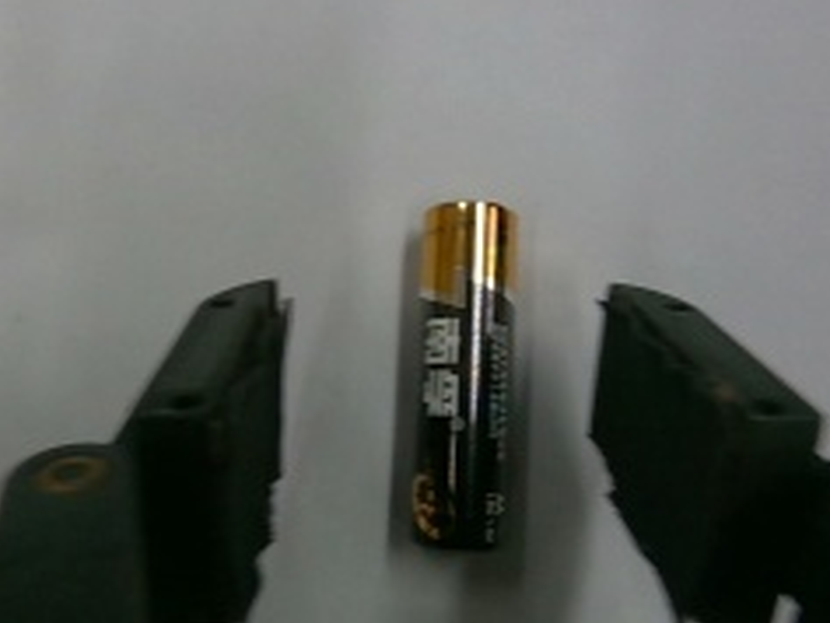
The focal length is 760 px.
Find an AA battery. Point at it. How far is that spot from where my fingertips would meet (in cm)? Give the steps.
Where the fingertips would meet: pixel (435, 369), depth: about 11.4 cm
AA battery: pixel (464, 376), depth: about 10.6 cm
Forward = object depth - fingertip depth = 10.6 - 11.4 = -0.8 cm
Right of the fingertips: about 0.3 cm
Down from the fingertips: about 0.0 cm
Total distance = sqrt(forward^2 + right^2 + down^2) = sqrt((-0.8)^2 + 0.3^2 + 0.0^2) = 0.9 cm
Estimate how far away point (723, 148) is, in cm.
12.6
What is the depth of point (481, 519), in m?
0.102
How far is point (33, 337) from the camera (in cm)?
12.1
